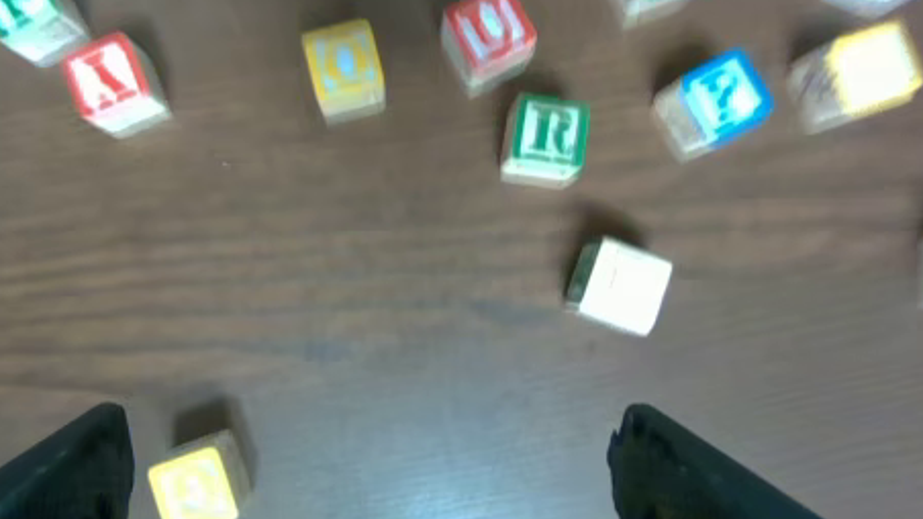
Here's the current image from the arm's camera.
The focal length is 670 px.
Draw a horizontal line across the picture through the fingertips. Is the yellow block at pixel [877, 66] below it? no
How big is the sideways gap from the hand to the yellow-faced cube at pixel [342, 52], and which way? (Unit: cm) 1.0cm left
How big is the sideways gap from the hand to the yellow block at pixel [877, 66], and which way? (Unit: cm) 21.1cm right
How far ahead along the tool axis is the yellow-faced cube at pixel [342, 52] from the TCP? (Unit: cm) 20.8cm
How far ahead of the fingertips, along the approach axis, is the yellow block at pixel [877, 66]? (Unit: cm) 19.8cm
